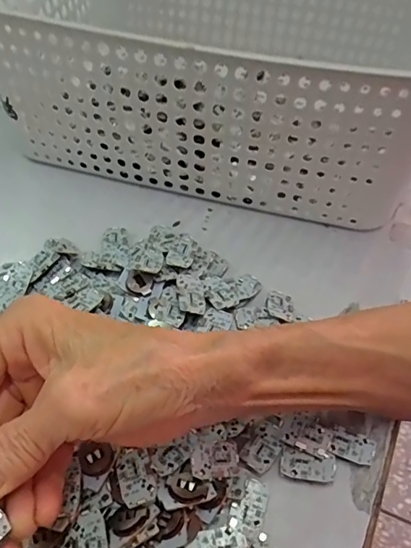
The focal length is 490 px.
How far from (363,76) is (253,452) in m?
0.21

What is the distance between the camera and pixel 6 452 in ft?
0.56

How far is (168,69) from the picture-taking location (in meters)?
0.33

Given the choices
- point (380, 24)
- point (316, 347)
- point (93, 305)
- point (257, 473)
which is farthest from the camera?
point (380, 24)

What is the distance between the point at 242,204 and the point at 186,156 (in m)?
0.06

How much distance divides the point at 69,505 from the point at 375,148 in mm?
279

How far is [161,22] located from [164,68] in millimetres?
287

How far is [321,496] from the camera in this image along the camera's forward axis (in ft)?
0.82

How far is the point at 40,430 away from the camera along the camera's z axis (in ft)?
0.55

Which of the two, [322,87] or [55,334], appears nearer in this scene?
[55,334]

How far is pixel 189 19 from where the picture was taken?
56.7 centimetres

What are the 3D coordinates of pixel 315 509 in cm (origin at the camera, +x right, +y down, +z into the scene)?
(5.8, 12.3, 24.6)

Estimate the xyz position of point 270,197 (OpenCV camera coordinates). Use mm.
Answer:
(49, -55, 389)

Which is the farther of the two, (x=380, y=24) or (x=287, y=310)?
(x=380, y=24)

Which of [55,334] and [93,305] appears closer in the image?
[55,334]

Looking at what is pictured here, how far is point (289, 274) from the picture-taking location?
36.6 cm

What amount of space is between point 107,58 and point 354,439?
28.0 centimetres

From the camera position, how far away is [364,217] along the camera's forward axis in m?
0.39

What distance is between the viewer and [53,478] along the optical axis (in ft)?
0.65

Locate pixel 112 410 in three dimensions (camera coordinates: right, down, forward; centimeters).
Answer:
(-3.4, 5.0, 17.2)

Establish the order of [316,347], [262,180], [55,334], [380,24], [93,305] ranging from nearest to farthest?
[55,334]
[316,347]
[93,305]
[262,180]
[380,24]

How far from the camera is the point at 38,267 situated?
33.8 cm

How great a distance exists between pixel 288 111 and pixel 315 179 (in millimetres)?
56
